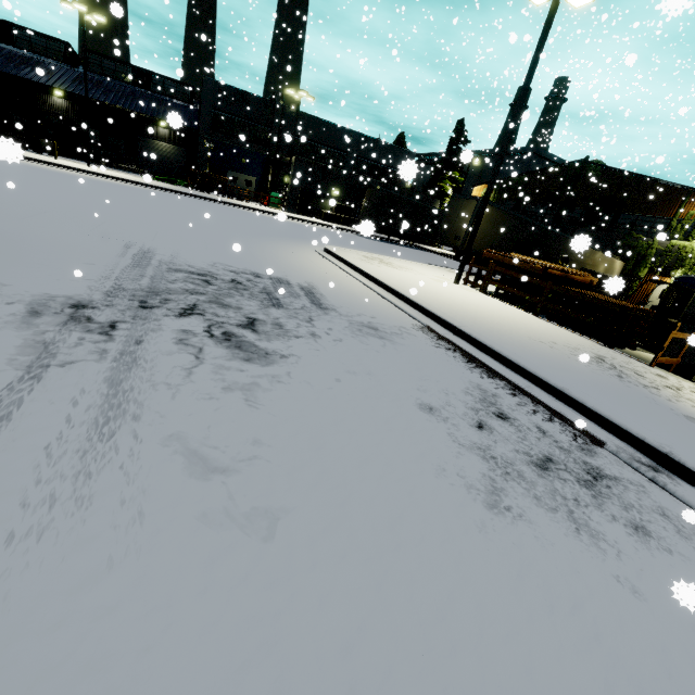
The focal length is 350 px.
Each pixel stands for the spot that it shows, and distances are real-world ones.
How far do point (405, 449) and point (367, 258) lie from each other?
12.6 m

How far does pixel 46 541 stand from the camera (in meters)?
1.97

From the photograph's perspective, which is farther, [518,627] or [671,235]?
[671,235]

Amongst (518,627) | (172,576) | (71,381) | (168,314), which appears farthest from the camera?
(168,314)

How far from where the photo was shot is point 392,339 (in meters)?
6.73

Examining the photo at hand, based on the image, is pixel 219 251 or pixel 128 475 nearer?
pixel 128 475

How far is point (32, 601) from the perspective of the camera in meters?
1.71

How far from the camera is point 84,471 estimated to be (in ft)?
8.02

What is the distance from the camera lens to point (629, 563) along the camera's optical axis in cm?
286

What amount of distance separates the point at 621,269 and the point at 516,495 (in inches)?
1183

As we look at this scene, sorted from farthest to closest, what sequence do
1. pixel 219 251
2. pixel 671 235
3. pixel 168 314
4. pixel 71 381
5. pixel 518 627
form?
1. pixel 671 235
2. pixel 219 251
3. pixel 168 314
4. pixel 71 381
5. pixel 518 627

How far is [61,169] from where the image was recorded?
2247 cm

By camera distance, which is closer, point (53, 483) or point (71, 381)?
point (53, 483)

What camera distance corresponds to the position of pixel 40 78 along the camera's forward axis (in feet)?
102

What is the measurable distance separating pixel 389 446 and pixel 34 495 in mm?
2747

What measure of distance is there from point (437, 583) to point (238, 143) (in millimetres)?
43331

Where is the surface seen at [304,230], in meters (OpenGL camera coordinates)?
(-2.88, 7.85, -23.36)

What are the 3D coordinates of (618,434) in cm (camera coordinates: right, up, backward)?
(375, -121, -480)

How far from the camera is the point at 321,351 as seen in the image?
5.38 meters

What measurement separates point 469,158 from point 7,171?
22012 millimetres

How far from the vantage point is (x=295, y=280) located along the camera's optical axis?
9398 millimetres

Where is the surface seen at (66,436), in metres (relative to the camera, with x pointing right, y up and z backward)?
(-2.17, -0.68, -2.69)

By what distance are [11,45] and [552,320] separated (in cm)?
5532
